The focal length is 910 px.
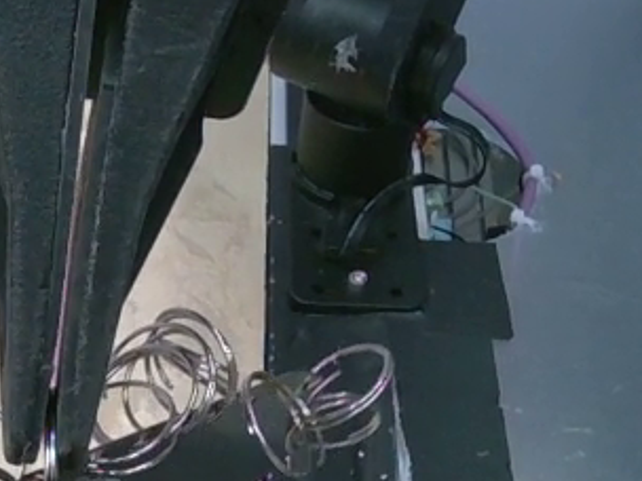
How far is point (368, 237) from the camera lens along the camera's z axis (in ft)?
1.690

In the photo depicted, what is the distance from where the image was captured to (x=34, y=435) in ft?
0.422

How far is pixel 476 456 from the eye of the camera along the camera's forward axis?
443 millimetres

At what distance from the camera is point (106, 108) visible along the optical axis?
0.126m

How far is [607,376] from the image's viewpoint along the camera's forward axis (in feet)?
1.587

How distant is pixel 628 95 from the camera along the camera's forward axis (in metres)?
0.636

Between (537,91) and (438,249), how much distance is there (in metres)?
0.159

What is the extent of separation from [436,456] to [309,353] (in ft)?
0.268

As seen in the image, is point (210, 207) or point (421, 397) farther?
point (210, 207)

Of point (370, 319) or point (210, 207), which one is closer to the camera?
point (370, 319)

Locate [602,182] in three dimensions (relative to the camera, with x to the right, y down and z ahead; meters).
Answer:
(0.157, -0.031, 0.580)

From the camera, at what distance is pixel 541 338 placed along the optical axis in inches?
19.50

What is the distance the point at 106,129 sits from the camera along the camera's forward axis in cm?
12.5

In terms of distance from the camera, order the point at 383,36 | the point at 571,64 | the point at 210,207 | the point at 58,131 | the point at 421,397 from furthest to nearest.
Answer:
the point at 571,64 → the point at 210,207 → the point at 421,397 → the point at 383,36 → the point at 58,131

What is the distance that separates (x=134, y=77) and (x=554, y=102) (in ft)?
1.742

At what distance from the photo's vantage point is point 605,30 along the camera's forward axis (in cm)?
68.3

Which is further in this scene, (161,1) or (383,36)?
(383,36)

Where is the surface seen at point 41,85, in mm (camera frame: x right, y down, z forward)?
(-38, -21, 121)

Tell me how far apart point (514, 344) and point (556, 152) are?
15.2 cm

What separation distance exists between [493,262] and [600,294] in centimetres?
5.6

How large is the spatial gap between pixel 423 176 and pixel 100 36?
0.413 meters

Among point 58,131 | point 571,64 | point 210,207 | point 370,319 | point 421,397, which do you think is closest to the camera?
point 58,131

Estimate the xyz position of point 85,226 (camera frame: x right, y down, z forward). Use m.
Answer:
(-0.033, -0.002, 0.127)
